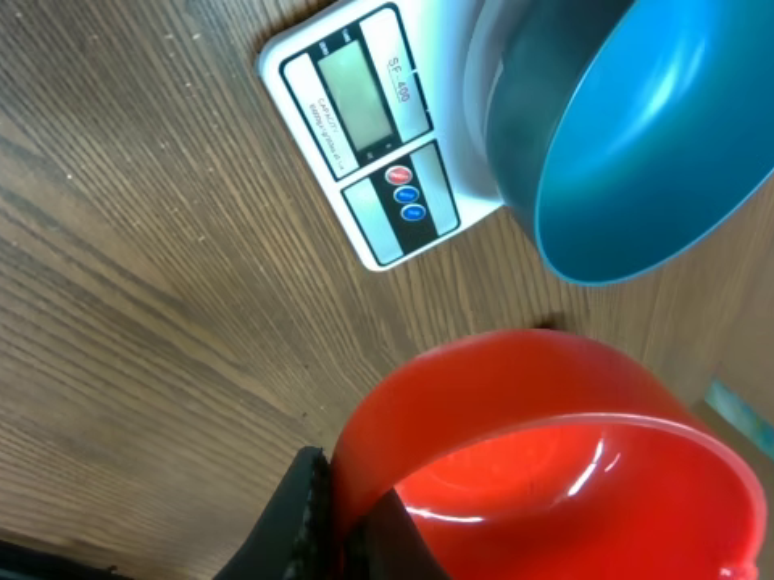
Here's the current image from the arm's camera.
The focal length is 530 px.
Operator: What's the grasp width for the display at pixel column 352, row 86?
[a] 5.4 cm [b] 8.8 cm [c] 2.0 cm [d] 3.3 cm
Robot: [c] 2.0 cm
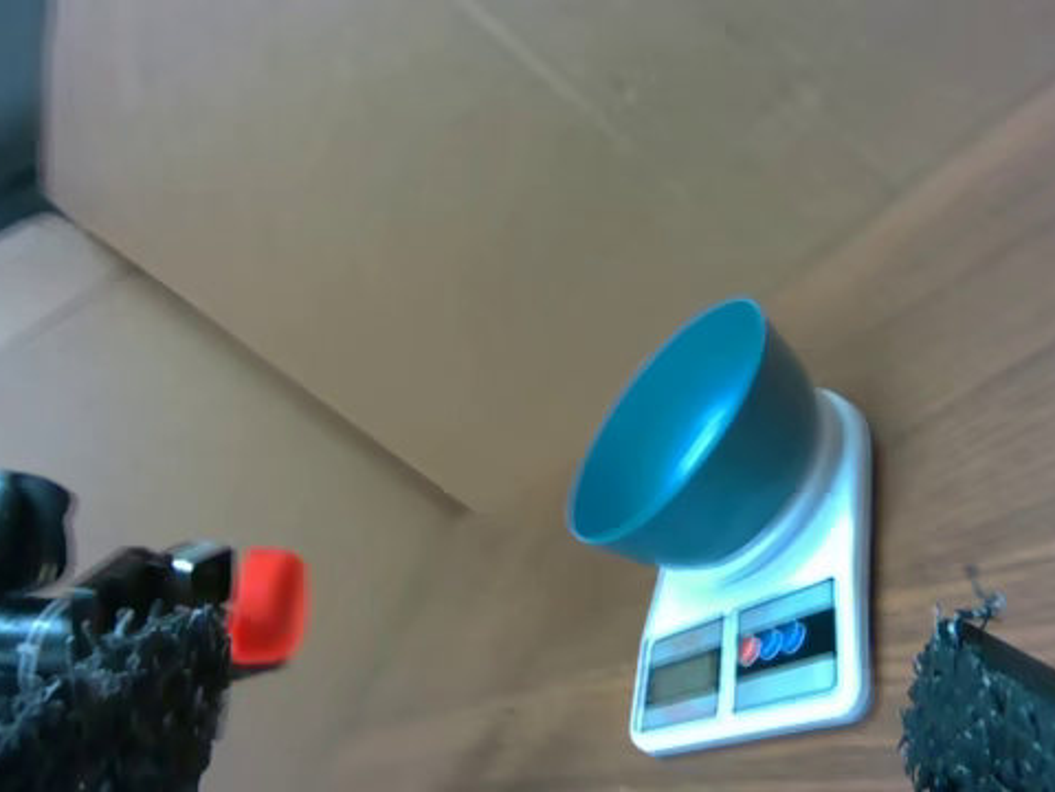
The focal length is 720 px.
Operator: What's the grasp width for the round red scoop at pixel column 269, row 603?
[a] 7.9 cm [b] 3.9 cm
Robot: [b] 3.9 cm
